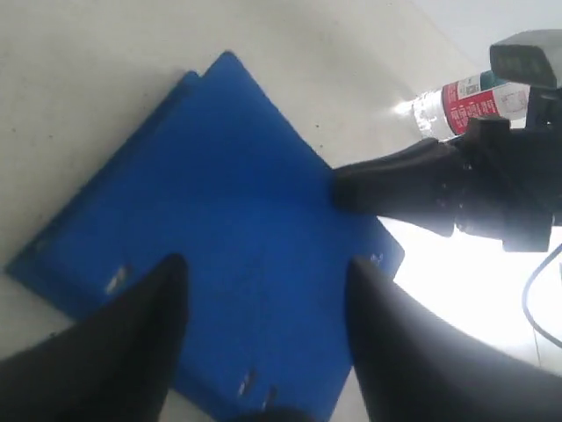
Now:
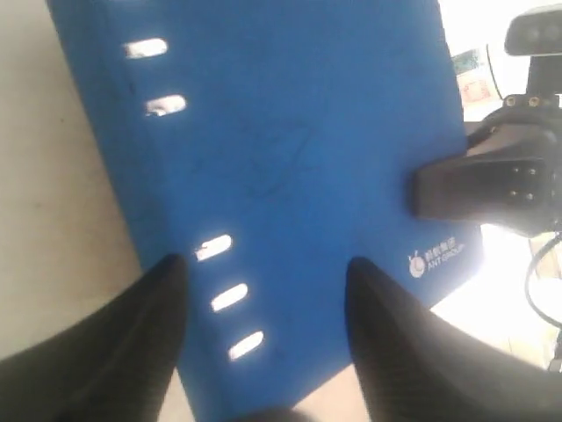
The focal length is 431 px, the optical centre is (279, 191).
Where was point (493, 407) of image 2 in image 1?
on the gripper
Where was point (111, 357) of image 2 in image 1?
on the gripper
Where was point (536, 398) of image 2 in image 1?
on the gripper
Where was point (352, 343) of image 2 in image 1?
on the gripper
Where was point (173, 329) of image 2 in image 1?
on the gripper
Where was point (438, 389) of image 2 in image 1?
on the gripper
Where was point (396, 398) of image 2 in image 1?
on the gripper
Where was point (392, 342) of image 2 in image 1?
on the gripper
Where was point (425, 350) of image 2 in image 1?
on the gripper
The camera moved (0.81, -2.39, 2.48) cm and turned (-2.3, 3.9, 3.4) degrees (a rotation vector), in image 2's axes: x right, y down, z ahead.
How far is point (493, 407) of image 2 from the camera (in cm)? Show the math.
Match in image 1: it moves with the camera, so can't triangulate
Depth by eye ≈ 5.3 cm
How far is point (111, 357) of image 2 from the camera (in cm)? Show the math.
Match in image 1: it moves with the camera, so can't triangulate
Depth by eye ≈ 6.6 cm
